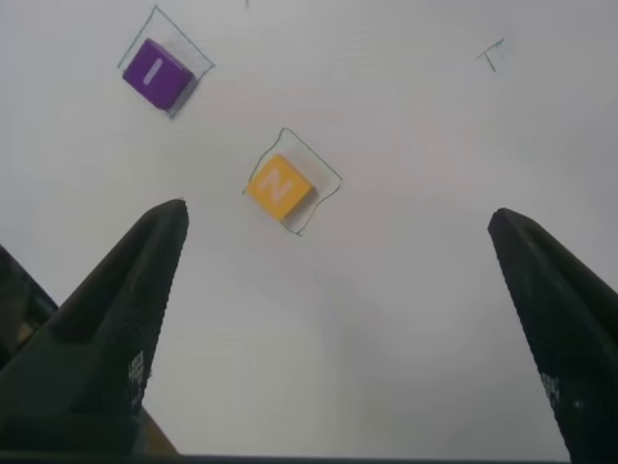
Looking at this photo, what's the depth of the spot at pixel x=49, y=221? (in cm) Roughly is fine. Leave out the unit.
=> 29
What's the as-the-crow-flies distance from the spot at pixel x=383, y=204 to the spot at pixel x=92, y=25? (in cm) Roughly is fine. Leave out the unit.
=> 22
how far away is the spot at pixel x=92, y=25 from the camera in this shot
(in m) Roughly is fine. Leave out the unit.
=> 0.27
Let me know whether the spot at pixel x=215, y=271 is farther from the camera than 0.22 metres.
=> Yes.
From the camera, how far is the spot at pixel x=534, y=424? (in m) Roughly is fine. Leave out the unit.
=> 0.27
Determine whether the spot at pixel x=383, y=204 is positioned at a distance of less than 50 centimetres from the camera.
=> Yes.
